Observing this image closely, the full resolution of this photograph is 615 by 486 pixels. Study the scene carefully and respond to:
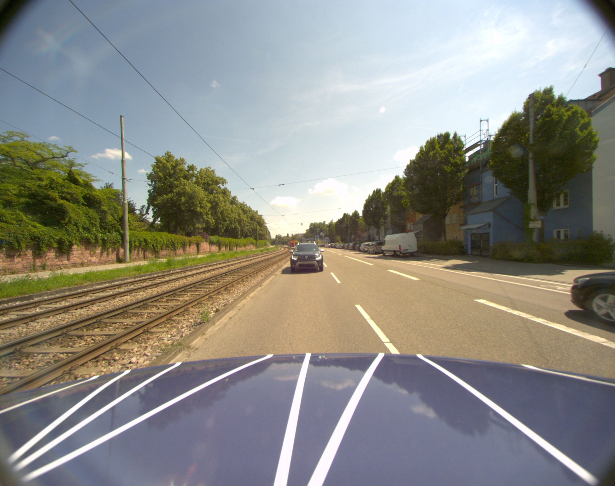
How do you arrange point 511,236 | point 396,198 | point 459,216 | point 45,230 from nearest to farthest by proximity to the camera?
point 45,230, point 511,236, point 459,216, point 396,198

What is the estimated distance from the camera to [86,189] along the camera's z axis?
1518 centimetres

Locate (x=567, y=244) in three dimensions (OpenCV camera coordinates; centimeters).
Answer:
(1549, -8, 1291)

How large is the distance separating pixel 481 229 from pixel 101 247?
30408 millimetres

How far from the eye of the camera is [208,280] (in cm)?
994

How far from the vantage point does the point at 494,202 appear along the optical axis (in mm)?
19165

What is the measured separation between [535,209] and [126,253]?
32464mm

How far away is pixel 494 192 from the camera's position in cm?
1952

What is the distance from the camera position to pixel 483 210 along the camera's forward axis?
19.3m

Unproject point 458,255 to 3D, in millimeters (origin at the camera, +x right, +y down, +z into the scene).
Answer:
(15149, 986, 21830)

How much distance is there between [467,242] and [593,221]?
10899 millimetres

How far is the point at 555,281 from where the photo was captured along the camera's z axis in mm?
9010

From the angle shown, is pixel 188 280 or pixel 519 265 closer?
pixel 188 280

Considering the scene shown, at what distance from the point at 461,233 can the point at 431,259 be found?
868 cm

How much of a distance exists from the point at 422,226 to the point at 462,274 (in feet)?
65.9

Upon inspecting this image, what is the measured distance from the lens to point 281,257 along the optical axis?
92.0 ft

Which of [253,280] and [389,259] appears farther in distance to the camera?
[389,259]

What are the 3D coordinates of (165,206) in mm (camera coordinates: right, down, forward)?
(-21420, -5890, 32421)

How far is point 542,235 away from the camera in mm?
14589

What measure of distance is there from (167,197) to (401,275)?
110 feet

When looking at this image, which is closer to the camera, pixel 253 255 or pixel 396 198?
pixel 253 255

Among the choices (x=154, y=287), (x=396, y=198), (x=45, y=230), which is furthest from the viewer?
(x=396, y=198)

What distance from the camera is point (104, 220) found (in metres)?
15.5
